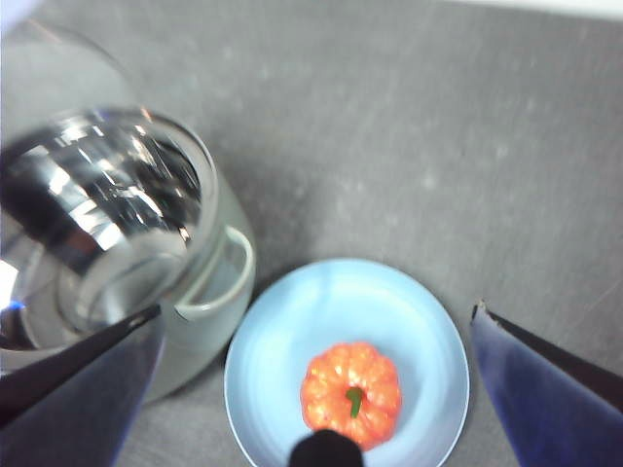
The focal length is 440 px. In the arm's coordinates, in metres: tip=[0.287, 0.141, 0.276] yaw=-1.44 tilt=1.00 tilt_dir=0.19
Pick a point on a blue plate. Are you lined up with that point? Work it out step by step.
Blue plate: at (332, 302)
Going straight down, the gripper lands at: (344, 461)
Error right in the picture ≈ -0.008 m
Error up in the picture ≈ 0.133 m
Picture right, in the arm's axes = (cos(yaw), sin(yaw)) = (cos(-1.44), sin(-1.44)) = (0.130, -0.991)
Picture up, in the arm's axes = (-sin(yaw), cos(yaw)) = (0.991, 0.130)
Move = error right × picture right + error up × picture up = -0.008 × (0.130, -0.991) + 0.133 × (0.991, 0.130) = (0.131, 0.025) m
Goal = tip + move = (0.287, 0.141) + (0.131, 0.025) = (0.418, 0.166) m
Length of the move = √(0.131² + 0.025²) = 0.133 m
Lined up (within 0.02 m)? 0.133 ≥ 0.02, so no
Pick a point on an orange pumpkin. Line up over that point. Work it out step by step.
Orange pumpkin: at (351, 398)
Going straight down, the gripper lands at: (344, 461)
Error right in the picture ≈ 0.008 m
Error up in the picture ≈ 0.031 m
Picture right, in the arm's axes = (cos(yaw), sin(yaw)) = (cos(-1.44), sin(-1.44)) = (0.130, -0.991)
Picture up, in the arm's axes = (-sin(yaw), cos(yaw)) = (0.991, 0.130)
Move = error right × picture right + error up × picture up = 0.008 × (0.130, -0.991) + 0.031 × (0.991, 0.130) = (0.032, -0.004) m
Goal = tip + move = (0.287, 0.141) + (0.032, -0.004) = (0.319, 0.137) m
Length of the move = √(0.032² + (-0.004)²) = 0.032 m
Lined up already (within 0.02 m)? 0.032 ≥ 0.02, so no
